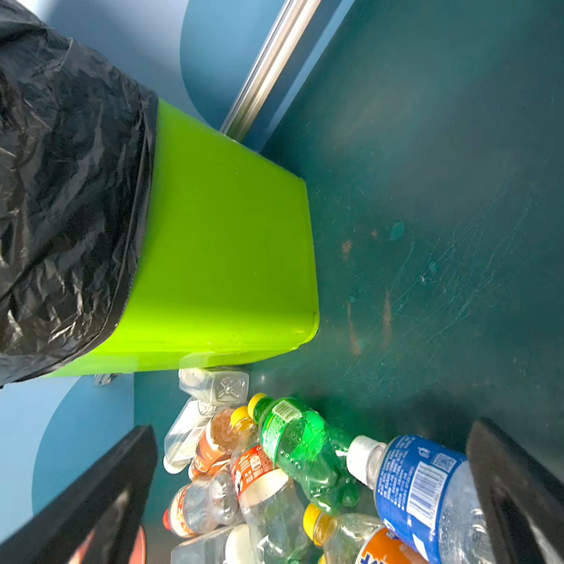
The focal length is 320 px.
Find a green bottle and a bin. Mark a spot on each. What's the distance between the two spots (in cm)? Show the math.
Green bottle: at (307, 447), depth ≈ 29.6 cm
Bin: at (222, 304), depth ≈ 30.7 cm
Difference across the image ≈ 14.9 cm
Depth difference = 30.7 - 29.6 = 1.1 cm
Straight-line distance = √(difference across the image² + depth difference²) = √(14.9² + 1.1²) = 14.9 cm
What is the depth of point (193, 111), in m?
0.522
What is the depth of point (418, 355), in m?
0.284
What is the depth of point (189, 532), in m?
0.427
